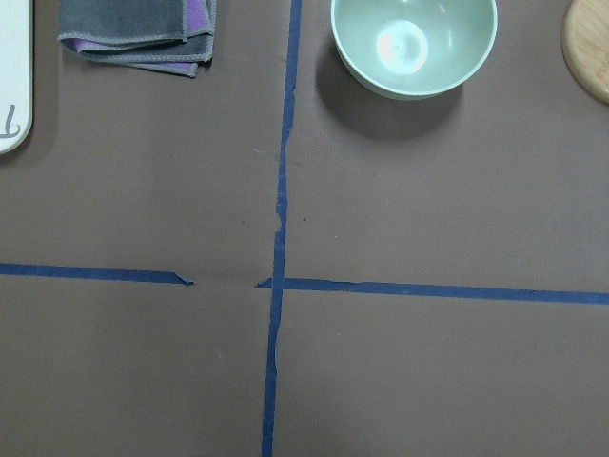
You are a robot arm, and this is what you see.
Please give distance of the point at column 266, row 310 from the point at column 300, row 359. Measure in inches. 2.0
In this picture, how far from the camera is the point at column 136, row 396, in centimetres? 37.4
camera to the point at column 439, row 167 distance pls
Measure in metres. 0.398
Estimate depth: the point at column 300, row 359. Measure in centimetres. 38.0
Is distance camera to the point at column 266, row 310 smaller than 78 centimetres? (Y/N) Y
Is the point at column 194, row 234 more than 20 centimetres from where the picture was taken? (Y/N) Y
